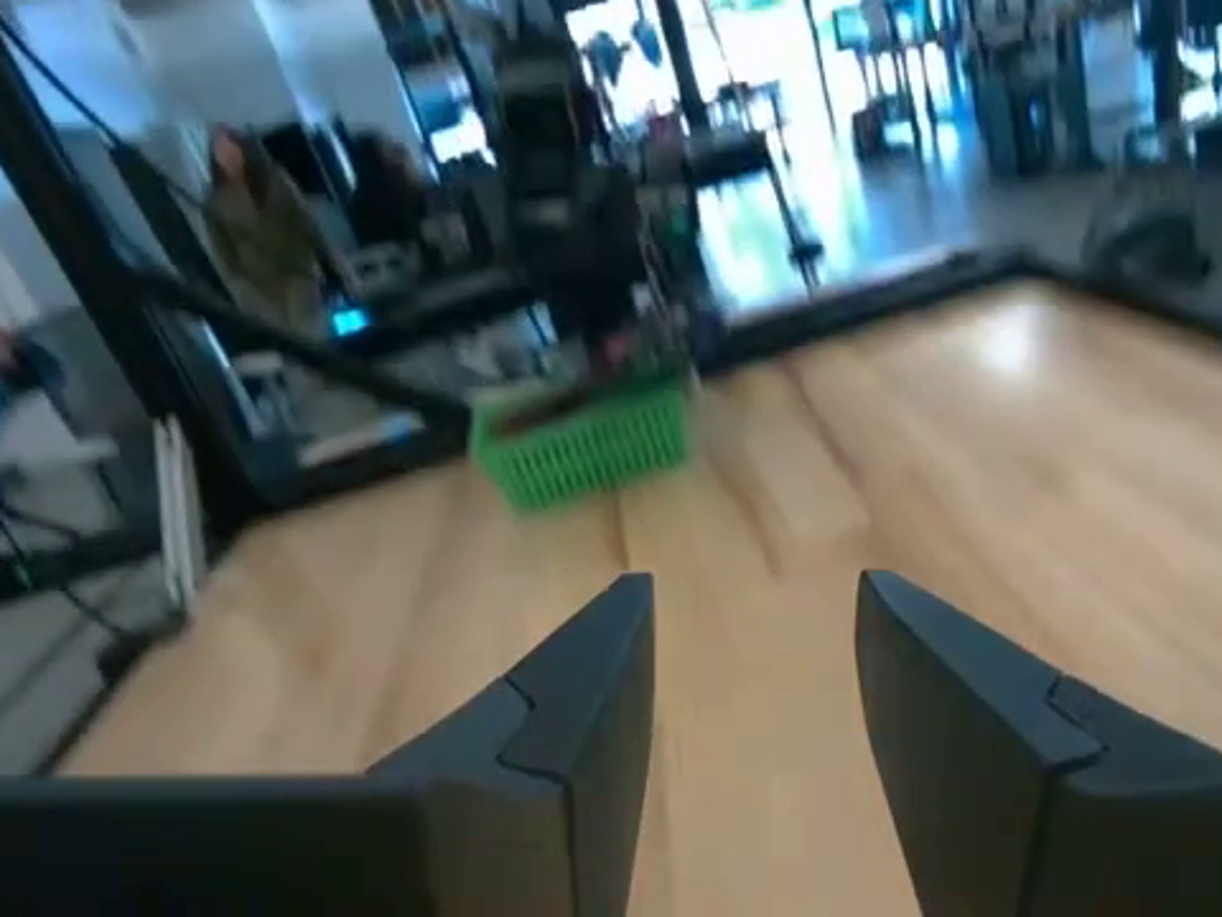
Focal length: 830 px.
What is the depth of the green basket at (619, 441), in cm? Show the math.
Real span ≈ 13.4 cm
Edges: (478, 463), (685, 433)
Apparent span = √((685 − 478)² + (463 − 433)²) = 209 px
Depth = focal length × real span ÷ apparent span = 830 × 13.4 ÷ 209 = 53.2 cm
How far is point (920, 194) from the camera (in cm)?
479.8
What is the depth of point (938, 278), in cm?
74.7
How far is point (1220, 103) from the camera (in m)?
4.093
